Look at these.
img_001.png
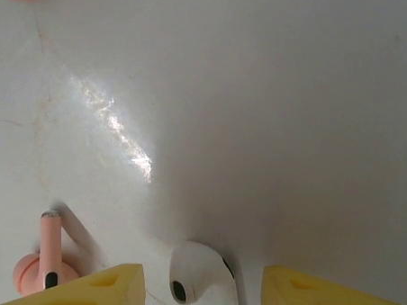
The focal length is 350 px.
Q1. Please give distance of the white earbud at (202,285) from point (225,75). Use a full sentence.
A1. A string stretched from the white earbud at (202,285) to point (225,75) would measure 5.4 cm.

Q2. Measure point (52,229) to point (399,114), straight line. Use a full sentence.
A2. In the real scene, point (52,229) and point (399,114) are separated by 9.7 cm, point to point.

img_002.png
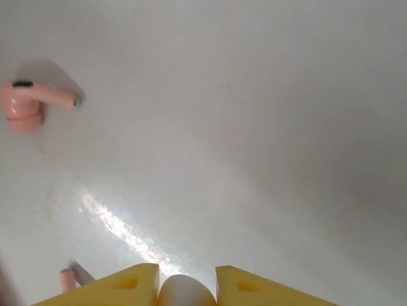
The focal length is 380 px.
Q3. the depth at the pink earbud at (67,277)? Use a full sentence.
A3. Seen from the camera, the pink earbud at (67,277) lies at a depth of 15.6 cm.

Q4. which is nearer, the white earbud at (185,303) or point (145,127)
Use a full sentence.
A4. When the white earbud at (185,303) and point (145,127) are compared by distance to the camera, the closer is the white earbud at (185,303).

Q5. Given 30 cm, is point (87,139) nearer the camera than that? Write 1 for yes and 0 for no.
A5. 1

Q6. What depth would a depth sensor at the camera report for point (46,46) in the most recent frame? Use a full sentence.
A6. Point (46,46) in the most recent frame has a depth from the camera of 15.0 cm.

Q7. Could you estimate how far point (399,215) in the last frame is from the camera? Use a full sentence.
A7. The range from the camera to point (399,215) in the last frame is 12.6 cm.

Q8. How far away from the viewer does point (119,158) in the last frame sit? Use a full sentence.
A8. The distance from the camera to point (119,158) in the last frame is 14.8 cm.

